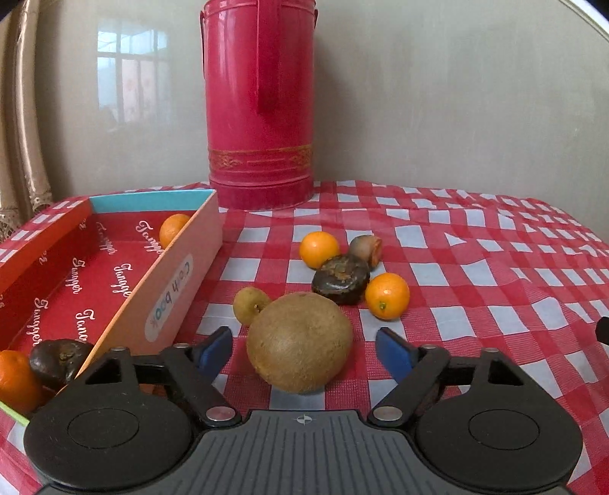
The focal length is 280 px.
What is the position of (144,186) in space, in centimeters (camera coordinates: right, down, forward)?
(-32.1, -15.4, 49.3)

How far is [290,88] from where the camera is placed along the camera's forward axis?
0.288 m

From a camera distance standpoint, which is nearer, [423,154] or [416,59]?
[416,59]

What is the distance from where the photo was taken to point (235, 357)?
166 millimetres

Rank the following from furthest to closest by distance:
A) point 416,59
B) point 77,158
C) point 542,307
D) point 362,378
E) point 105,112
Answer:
point 77,158 > point 105,112 > point 416,59 > point 542,307 > point 362,378

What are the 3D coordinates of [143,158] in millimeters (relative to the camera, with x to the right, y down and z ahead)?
(-313, -203, 464)

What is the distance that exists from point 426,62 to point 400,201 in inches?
10.41

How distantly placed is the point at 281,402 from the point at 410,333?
99 millimetres

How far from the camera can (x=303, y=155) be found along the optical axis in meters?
0.346

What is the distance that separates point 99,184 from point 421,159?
661mm

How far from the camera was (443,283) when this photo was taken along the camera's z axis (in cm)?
23.1

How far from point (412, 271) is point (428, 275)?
0.016 meters

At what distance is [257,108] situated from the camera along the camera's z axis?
279 millimetres

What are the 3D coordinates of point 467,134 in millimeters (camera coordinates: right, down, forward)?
(302, -238, 423)

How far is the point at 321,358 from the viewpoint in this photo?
13.0cm

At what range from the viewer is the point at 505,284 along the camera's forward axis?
0.224 m

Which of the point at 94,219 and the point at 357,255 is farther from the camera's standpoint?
the point at 94,219

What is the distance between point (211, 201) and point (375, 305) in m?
0.160

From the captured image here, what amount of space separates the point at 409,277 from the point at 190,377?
0.678 ft

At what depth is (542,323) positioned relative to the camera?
178 mm

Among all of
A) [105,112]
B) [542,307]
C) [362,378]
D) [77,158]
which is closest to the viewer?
[362,378]

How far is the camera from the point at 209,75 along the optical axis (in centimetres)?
28.1

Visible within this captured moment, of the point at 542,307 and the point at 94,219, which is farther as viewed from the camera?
the point at 94,219
